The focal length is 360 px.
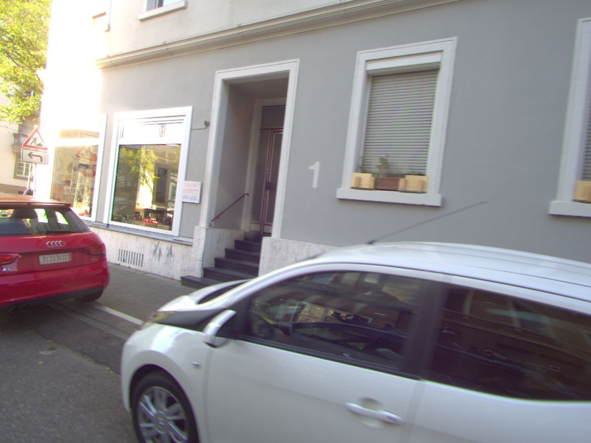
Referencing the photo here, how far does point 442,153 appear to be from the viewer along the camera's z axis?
4839 millimetres

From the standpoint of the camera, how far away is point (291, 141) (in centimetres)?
602

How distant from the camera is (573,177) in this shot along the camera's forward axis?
4138 millimetres

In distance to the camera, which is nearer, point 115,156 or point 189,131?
point 189,131

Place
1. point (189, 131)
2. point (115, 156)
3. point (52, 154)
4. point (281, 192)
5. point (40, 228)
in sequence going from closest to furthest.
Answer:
point (40, 228), point (281, 192), point (189, 131), point (115, 156), point (52, 154)

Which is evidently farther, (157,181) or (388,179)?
(157,181)

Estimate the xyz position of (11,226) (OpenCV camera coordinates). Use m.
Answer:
(-3.89, 0.06, 4.94)

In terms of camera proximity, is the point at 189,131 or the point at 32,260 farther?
the point at 189,131

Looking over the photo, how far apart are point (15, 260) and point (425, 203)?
4.87 metres

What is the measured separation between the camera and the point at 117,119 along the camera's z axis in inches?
332

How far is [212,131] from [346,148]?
2797 millimetres

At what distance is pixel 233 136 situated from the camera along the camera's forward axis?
287 inches

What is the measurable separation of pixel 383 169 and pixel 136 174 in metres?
6.37

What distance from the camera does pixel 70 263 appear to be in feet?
14.4

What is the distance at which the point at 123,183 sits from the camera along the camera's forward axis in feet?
28.5

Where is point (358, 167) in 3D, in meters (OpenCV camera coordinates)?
(0.93, -0.77, 5.49)

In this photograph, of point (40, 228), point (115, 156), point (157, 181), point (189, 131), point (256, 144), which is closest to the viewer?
point (40, 228)

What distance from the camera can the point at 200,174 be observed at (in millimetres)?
7020

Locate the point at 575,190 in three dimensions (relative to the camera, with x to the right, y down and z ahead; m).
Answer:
(3.11, -0.33, 4.11)

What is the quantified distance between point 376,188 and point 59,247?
411cm

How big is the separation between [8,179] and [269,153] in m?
32.2

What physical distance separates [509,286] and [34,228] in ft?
16.4

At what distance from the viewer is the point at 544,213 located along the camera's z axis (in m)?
4.23
